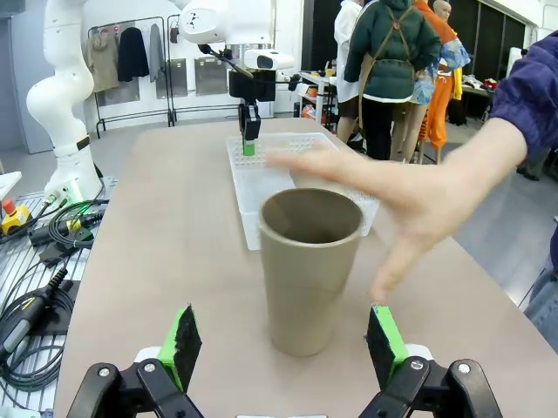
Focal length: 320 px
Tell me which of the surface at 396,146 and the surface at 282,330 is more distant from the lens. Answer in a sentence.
Of the surface at 396,146 and the surface at 282,330, the more remote from the camera is the surface at 396,146.

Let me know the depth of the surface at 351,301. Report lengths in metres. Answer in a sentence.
As far as I can tell, the surface at 351,301 is 0.382m from the camera.

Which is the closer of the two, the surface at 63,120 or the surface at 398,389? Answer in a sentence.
In the depth comparison of the surface at 63,120 and the surface at 398,389, the closer one is the surface at 398,389.

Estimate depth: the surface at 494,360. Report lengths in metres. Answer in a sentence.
In camera coordinates, the surface at 494,360 has a depth of 0.291m.

